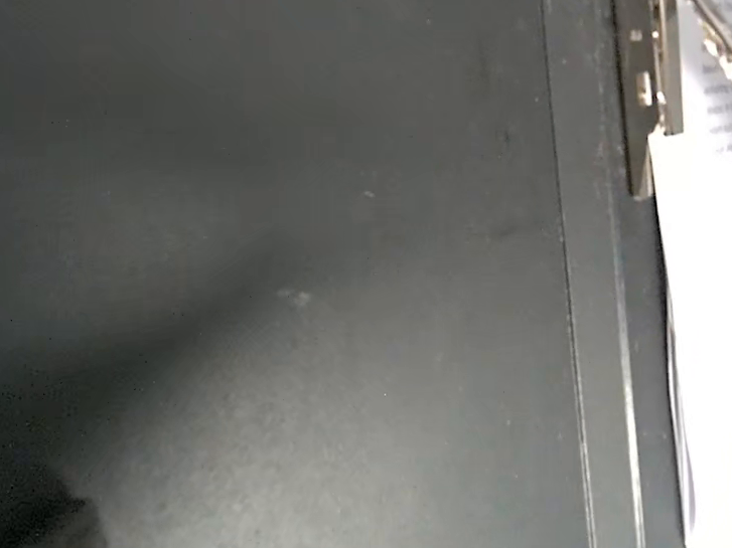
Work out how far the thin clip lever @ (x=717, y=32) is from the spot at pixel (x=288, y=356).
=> The distance is about 14.8 centimetres.
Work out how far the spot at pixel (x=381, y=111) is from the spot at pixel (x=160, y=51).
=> The distance is about 4.2 centimetres.
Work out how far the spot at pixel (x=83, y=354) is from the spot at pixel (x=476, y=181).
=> The distance is about 8.1 centimetres.
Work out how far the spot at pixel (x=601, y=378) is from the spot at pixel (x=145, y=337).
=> The distance is about 12.3 centimetres.
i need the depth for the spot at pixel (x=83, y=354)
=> About 10.4 centimetres.
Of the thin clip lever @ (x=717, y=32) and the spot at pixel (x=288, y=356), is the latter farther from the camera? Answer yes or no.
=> no
